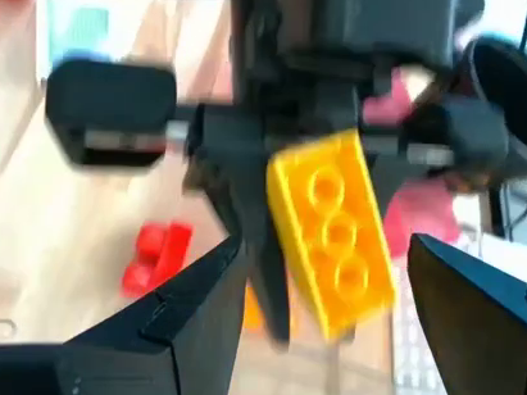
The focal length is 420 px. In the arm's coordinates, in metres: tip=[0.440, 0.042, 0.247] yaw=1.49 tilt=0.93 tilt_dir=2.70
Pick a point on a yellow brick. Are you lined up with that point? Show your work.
Yellow brick: at (330, 227)
Spot straight below the gripper: (261, 301)
Error right in the image ~ 0.010 m
Error up in the image ~ 0.019 m
Image right, in the arm's axes = (cos(yaw), sin(yaw)) = (cos(1.49), sin(1.49)) = (0.081, 0.997)
Image up, in the arm's axes = (-sin(yaw), cos(yaw)) = (-0.997, 0.081)
Move = error right * image right + error up * image up = 0.010 * (0.081, 0.997) + 0.019 * (-0.997, 0.081) = (-0.018, 0.012) m
New position = tip + move = (0.440, 0.042) + (-0.018, 0.012) = (0.422, 0.054) m
Length of the move = sqrt((-0.018)**2 + 0.012**2) = 0.022 m
Lined up (within 0.02 m)? 0.022 >= 0.02, so no
